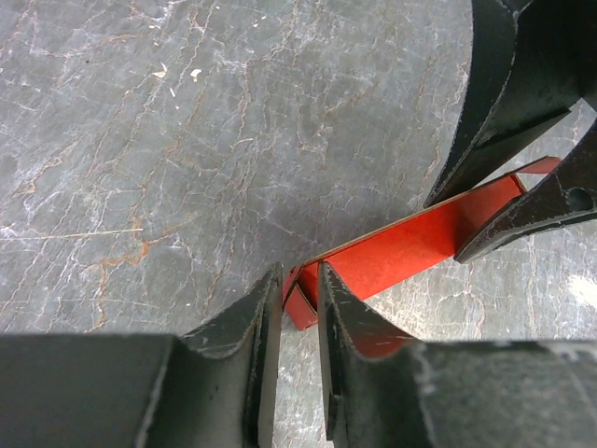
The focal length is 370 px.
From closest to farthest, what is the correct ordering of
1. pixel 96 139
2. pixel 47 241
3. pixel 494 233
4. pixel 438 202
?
pixel 494 233 < pixel 438 202 < pixel 47 241 < pixel 96 139

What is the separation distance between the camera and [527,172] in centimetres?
18.0

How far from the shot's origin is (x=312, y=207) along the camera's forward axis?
254 mm

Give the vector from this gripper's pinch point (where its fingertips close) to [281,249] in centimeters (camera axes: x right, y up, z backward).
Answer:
(-1.3, 0.3, -9.4)

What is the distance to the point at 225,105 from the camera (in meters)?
0.265

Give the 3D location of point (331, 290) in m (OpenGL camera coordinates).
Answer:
(0.008, -0.020, -0.112)

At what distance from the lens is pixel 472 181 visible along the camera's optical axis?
0.170 meters

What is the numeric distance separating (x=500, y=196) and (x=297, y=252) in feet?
0.409

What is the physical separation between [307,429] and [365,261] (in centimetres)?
12.1

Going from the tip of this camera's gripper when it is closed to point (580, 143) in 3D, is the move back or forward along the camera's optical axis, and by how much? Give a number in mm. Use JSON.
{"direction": "back", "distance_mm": 54}

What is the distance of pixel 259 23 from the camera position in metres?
0.288

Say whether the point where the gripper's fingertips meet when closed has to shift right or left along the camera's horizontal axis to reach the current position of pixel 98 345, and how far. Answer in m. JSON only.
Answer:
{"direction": "left", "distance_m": 0.017}

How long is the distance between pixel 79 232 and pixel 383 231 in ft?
0.617

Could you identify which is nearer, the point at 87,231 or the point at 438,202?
the point at 438,202

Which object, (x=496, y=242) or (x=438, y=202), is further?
(x=438, y=202)

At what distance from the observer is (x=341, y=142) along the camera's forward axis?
0.271m

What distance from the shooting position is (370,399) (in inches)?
2.01

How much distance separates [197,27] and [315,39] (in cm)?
9.2

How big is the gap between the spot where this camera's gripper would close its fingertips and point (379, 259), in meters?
0.040

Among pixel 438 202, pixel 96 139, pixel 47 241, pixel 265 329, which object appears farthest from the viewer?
pixel 96 139

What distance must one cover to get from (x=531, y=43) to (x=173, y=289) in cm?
21.2

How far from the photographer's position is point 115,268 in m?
0.226

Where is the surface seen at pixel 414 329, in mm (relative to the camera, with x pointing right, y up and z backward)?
(73, -69, -241)

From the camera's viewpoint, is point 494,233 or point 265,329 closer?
point 265,329

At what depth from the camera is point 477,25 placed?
109 mm

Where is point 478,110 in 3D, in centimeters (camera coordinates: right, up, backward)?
(6.2, 4.0, -12.9)
